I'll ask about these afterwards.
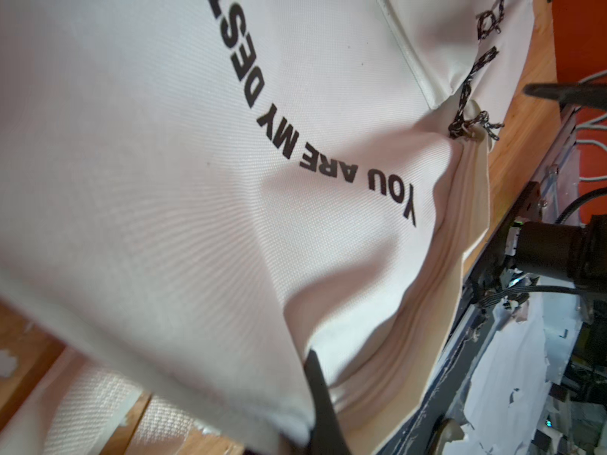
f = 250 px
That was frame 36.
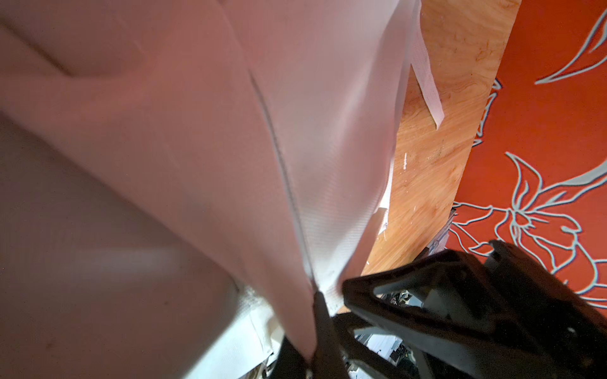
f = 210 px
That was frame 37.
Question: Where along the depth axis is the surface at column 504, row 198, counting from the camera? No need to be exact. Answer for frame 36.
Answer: It's roughly 34 centimeters from the lens.

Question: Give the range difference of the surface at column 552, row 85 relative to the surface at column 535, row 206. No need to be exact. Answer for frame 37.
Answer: I'd say -8 centimeters.

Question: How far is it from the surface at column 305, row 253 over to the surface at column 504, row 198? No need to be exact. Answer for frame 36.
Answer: My estimate is 35 centimeters.

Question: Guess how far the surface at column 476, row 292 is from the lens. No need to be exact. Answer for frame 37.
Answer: 12 centimeters, roughly.

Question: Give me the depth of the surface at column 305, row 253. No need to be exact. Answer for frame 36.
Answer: Approximately 11 centimeters.

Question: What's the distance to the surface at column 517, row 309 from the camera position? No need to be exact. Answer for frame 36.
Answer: About 40 centimeters from the camera.

